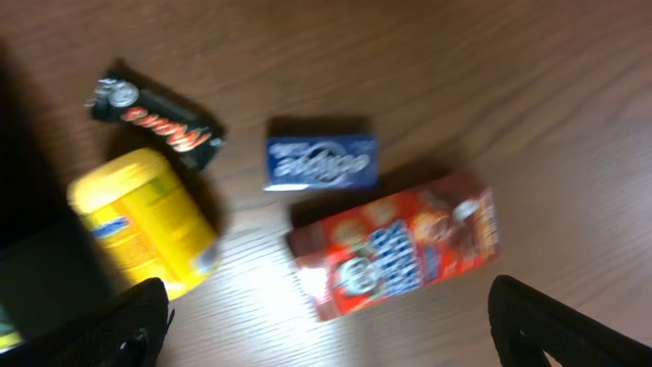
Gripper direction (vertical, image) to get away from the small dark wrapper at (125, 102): down.
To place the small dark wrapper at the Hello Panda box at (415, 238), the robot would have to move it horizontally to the right in the image.
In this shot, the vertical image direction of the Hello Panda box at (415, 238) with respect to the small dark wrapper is down.
